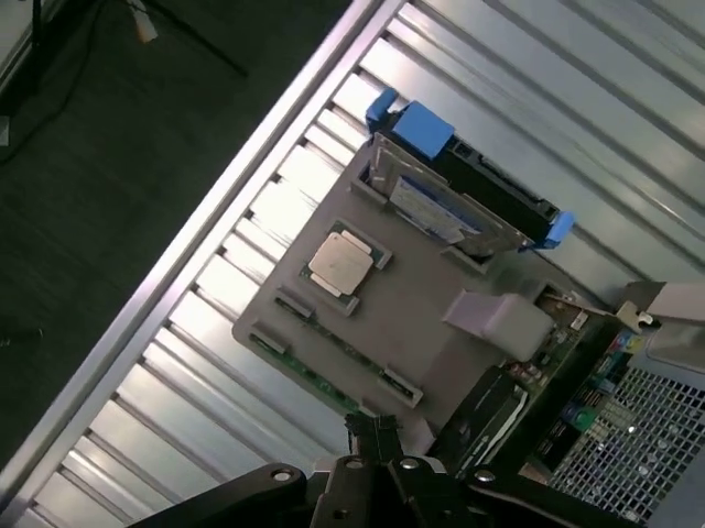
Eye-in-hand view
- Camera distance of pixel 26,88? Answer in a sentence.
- Pixel 26,88 is at a depth of 1.270 m.
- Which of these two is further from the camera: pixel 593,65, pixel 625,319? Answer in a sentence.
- For pixel 593,65 versus pixel 625,319, the deeper object is pixel 593,65.
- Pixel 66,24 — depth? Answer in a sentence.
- The image puts pixel 66,24 at a depth of 1.275 m.
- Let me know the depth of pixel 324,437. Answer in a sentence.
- The estimated depth of pixel 324,437 from the camera is 0.374 m.
